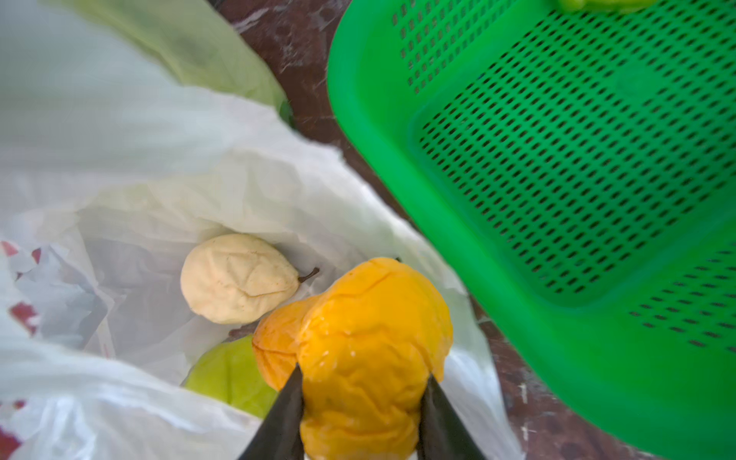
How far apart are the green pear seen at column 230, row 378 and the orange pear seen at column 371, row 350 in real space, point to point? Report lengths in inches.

I get 6.5 in.

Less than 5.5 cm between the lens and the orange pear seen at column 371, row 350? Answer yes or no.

No

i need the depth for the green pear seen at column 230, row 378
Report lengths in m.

Roughly 0.186 m from the viewpoint.

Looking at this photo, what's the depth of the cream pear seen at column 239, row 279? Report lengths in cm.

20.0 cm from the camera.

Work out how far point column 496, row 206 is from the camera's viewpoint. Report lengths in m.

0.204 m, roughly.

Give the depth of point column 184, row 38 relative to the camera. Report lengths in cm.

About 16.2 cm.

